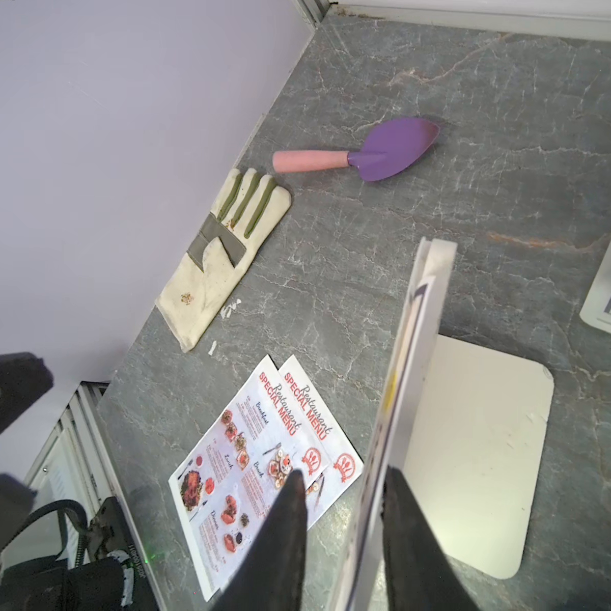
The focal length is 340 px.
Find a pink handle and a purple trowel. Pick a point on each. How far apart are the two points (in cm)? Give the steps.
Pink handle: pixel (289, 160), depth ≈ 43.0 cm
Purple trowel: pixel (397, 141), depth ≈ 38.2 cm
Offset across the image ≈ 12.8 cm
Depth offset = 43.0 - 38.2 = 4.8 cm
Total distance = sqrt(offset across the image^2 + depth offset^2) = sqrt(12.8^2 + 4.8^2) = 13.7 cm
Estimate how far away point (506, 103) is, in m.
0.342
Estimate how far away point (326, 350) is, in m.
0.371
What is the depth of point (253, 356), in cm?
41.9
